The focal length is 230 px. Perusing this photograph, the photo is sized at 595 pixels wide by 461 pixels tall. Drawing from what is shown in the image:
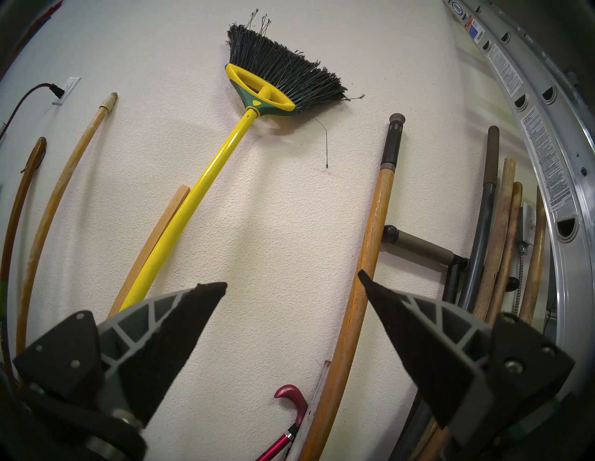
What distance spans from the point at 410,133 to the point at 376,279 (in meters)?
0.404

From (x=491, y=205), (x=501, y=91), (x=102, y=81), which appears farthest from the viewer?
(x=501, y=91)

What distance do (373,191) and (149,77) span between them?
0.688 m

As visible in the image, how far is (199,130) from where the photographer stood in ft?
1.728

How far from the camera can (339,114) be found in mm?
575

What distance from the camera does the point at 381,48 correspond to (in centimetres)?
65.4

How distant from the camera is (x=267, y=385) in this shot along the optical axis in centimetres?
42.1

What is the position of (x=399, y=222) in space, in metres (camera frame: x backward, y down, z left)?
(-0.521, -0.009, -0.247)

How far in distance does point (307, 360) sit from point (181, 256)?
13.35 inches

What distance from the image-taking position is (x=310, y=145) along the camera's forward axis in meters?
0.546

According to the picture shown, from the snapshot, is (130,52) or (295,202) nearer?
(295,202)

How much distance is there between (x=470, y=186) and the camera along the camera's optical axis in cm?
56.1

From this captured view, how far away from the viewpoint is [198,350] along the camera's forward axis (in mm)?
422

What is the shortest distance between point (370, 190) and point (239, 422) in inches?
22.86

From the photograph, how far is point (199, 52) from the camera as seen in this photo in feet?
1.917

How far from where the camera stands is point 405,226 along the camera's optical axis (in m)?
0.520

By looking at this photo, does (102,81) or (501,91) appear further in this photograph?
(501,91)

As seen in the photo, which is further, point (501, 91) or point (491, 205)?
point (501, 91)

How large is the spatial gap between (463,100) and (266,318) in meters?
0.877

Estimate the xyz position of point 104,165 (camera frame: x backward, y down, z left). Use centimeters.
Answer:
(-48.8, -14.8, 46.4)

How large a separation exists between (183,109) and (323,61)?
41.6 centimetres

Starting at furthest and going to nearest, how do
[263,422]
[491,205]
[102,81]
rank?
[102,81] → [491,205] → [263,422]

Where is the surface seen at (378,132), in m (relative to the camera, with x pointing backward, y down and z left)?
(-0.573, -0.245, -0.220)
